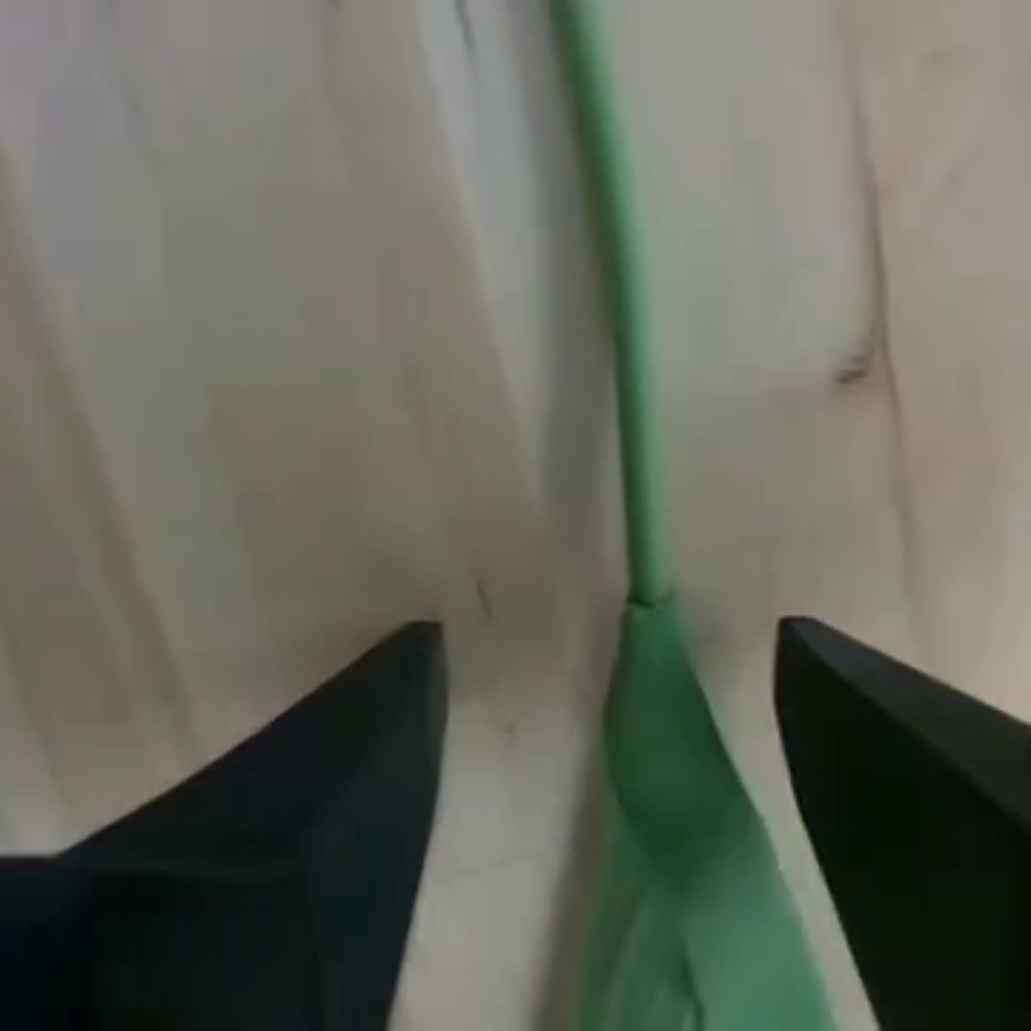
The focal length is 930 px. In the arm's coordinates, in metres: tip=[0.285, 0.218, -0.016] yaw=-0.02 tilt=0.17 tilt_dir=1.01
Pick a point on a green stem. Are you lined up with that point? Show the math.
Green stem: pixel (637, 416)
Where the gripper would land: (633, 662)
Gap right in the image ≈ -0.002 m
Gap up in the image ≈ 0.029 m
Image right, in the arm's axes = (cos(yaw), sin(yaw)) = (cos(-0.02), sin(-0.02)) = (1.000, -0.020)
Image up, in the arm's axes = (-sin(yaw), cos(yaw)) = (0.020, 1.000)
Move = gap right × image right + gap up × image up = -0.002 × (1.000, -0.020) + 0.029 × (0.020, 1.000) = (-0.001, 0.029) m
Goal = tip + move = (0.285, 0.218) + (-0.001, 0.029) = (0.284, 0.247) m
Distance to move = √((-0.001)² + 0.029²) = 0.029 m
Lined up (within 0.02 m)? 0.029 ≥ 0.02, so no
